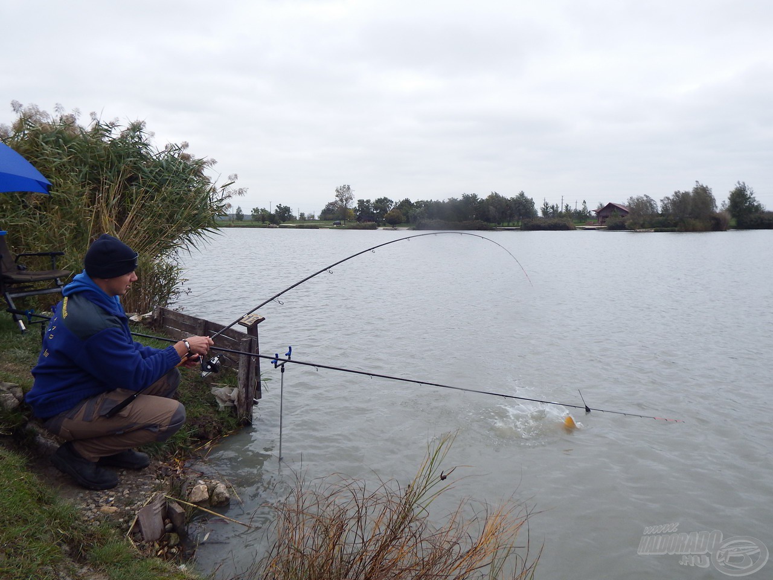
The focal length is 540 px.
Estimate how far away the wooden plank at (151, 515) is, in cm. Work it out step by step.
Edge pixels: (155, 495), (155, 541)
True span ≈ 28.4 cm
Span in pixels = 541 − 495 = 46 px
Distance = focal length × true span ÷ span in pixels = 540 × 28.4 ÷ 46 = 333.4 cm
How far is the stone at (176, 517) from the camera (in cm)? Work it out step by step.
Edge pixels: (175, 501), (177, 533)
True span ≈ 20.6 cm
Span in pixels = √((177 − 175)² + (533 − 501)²) = 32 px
Distance = focal length × true span ÷ span in pixels = 540 × 20.6 ÷ 32 = 347.6 cm
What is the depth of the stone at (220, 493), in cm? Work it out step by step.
Edge pixels: (219, 482), (219, 506)
True span ≈ 18.6 cm
Span in pixels = 506 − 482 = 24 px
Distance = focal length × true span ÷ span in pixels = 540 × 18.6 ÷ 24 = 418.5 cm
